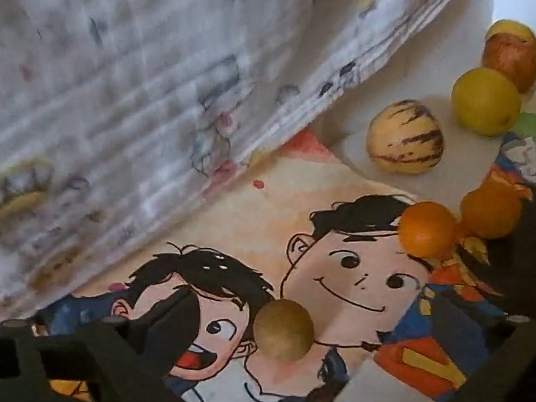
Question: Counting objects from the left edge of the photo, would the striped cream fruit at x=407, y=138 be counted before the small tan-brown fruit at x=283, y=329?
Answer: No.

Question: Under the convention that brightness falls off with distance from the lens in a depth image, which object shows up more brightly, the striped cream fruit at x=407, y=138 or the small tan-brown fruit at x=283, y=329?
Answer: The small tan-brown fruit.

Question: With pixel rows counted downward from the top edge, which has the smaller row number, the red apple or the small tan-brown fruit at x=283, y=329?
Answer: The red apple.

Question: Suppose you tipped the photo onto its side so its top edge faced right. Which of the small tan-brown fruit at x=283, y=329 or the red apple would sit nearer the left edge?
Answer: The small tan-brown fruit.

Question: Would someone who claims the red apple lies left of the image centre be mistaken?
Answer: Yes.

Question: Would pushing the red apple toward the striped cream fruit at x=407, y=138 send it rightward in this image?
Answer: No.

